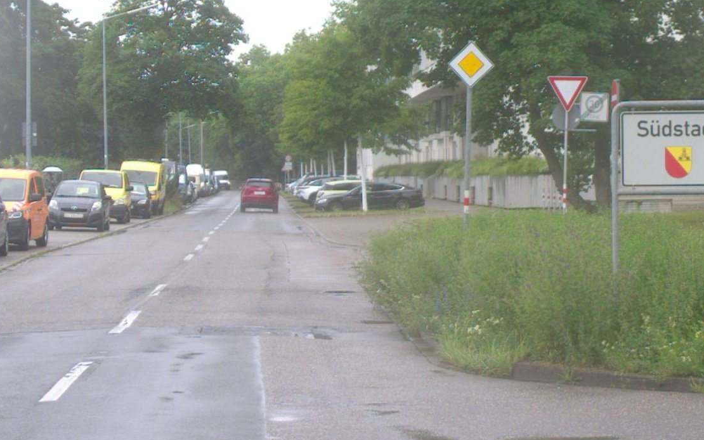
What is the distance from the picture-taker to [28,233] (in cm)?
4419

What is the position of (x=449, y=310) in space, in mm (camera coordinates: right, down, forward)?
(895, 823, 19841)

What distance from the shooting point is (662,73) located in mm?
56609

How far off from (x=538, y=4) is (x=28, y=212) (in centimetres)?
1506

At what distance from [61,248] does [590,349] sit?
30.7 m

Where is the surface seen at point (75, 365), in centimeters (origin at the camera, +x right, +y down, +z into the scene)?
(-225, 118, 1765)

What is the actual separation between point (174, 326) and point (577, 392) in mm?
6327

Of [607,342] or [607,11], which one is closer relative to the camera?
[607,342]

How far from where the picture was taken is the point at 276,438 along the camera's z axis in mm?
12621

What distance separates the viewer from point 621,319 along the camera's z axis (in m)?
16.7

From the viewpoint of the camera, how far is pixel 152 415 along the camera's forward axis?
13.7m

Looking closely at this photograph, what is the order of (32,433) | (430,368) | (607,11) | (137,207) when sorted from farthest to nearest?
(137,207), (607,11), (430,368), (32,433)

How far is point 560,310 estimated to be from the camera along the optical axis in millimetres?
16500

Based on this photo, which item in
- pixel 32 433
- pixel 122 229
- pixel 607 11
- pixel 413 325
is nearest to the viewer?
pixel 32 433

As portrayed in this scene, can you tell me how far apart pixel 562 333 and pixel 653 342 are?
0.75 metres

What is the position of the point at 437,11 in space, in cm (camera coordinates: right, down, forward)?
(214, -517, 5417)

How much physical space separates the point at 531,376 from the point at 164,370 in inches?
113

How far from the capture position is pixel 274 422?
1327 cm

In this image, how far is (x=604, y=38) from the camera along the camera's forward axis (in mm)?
53277

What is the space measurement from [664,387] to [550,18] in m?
39.5

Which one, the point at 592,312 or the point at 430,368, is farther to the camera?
the point at 430,368

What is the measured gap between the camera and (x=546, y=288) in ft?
54.2

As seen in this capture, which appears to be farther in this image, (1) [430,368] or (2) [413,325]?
(2) [413,325]
